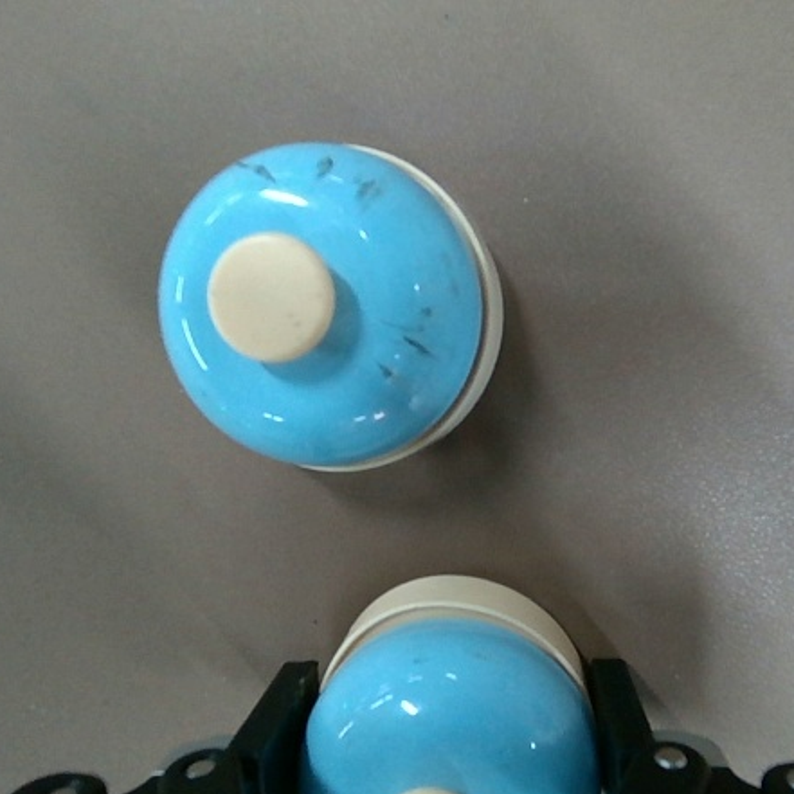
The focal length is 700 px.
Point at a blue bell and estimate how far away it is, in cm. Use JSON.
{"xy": [452, 721], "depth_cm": 12.0}
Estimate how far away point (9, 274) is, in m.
0.154
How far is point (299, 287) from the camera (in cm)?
10.2
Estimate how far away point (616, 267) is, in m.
0.140
